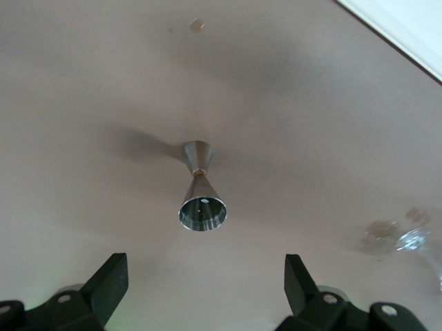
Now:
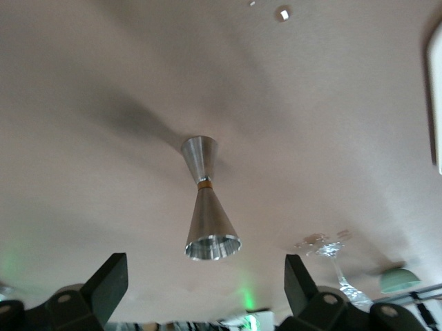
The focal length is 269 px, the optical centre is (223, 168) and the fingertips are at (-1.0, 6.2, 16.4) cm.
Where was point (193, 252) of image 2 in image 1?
[184, 222]
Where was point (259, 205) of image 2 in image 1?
[285, 197]
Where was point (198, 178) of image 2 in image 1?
[193, 171]
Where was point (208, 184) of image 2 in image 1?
[200, 172]
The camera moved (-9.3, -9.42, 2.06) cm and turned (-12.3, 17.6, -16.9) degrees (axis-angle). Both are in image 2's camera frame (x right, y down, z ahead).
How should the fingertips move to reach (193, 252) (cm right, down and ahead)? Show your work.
Match in image 1: (184, 222)
Lens distortion: small
With the camera's turn undone = (184, 222) rotated by (12.3, -17.6, 16.9) degrees = (88, 139)
Disparity in y = 139 - 252 = -113 px
Pixels from centre = 139 - 168 = -29 px
Depth = (focal length * move down - pixels from centre * move ahead) / disparity = (269 * (-9.42) - (-29) * 2.06) / (-113) = (-2533.98 - (-59.74)) / (-113) = -2474.24 / (-113) = 21.9 cm
Right of the camera = (x - centre x) * depth / focal length = (193 - 223) * 21.9 / 269 = -2.4 cm
Down from the camera = (y - centre y) * depth / focal length = (252 - 168) * 21.9 / 269 = 6.8 cm
From the fingertips = (right, down, depth) - fingertips = (-2.4, 6.8, 21.9) - (-1.0, 6.2, 16.4) = (-1.4, 0.6, 5.5) cm
Between the fingers? no
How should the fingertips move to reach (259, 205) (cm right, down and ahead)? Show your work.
Match in image 1: (285, 197)
Lens distortion: small
With the camera's turn undone = (285, 197) rotated by (12.3, -17.6, 16.9) degrees = (200, 144)
Disparity in y = 144 - 205 = -61 px
Pixels from centre = 144 - 168 = -24 px
Depth = (focal length * move down - pixels from centre * move ahead) / disparity = (269 * (-9.42) - (-24) * 2.06) / (-61) = (-2533.98 - (-49.44)) / (-61) = -2484.54 / (-61) = 40.7 cm
Right of the camera = (x - centre x) * depth / focal length = (259 - 223) * 40.7 / 269 = 5.4 cm
Down from the camera = (y - centre y) * depth / focal length = (205 - 168) * 40.7 / 269 = 5.6 cm
From the fingertips = (right, down, depth) - fingertips = (5.4, 5.6, 40.7) - (-1.0, 6.2, 16.4) = (6.4, -0.6, 24.3) cm
Between the fingers? no
